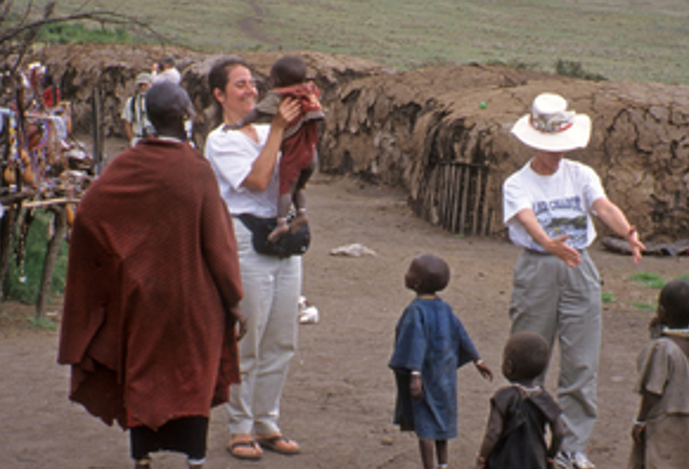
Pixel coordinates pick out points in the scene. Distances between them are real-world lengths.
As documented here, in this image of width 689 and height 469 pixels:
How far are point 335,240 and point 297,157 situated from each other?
828cm

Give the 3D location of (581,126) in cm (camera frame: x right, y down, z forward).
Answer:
(114, -52, 533)

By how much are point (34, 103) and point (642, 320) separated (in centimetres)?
536

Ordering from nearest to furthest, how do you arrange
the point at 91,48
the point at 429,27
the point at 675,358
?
1. the point at 675,358
2. the point at 91,48
3. the point at 429,27

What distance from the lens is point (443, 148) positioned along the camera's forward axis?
14.1m

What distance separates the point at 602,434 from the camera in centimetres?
616

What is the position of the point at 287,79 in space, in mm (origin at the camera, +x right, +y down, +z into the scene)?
(-251, -685, 4912)

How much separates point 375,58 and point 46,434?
96.7 feet

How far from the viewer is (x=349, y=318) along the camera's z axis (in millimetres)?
9095

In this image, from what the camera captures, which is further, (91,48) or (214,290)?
(91,48)

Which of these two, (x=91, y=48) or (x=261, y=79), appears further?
(x=91, y=48)

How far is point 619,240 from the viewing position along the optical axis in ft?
42.5

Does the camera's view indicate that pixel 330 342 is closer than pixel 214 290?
No

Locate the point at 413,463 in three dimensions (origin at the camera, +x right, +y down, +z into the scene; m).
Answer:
(0.34, 1.12, 5.42)

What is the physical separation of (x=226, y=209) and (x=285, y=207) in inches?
16.2

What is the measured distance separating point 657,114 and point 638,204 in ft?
3.79

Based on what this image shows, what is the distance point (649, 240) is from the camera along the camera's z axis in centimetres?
1318

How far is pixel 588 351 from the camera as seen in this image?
5166 millimetres

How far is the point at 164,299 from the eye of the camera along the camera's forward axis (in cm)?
446

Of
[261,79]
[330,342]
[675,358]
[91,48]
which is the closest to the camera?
[675,358]

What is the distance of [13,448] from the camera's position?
5.25 meters

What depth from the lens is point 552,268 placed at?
5163mm

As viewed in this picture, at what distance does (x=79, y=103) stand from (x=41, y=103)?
1612 centimetres
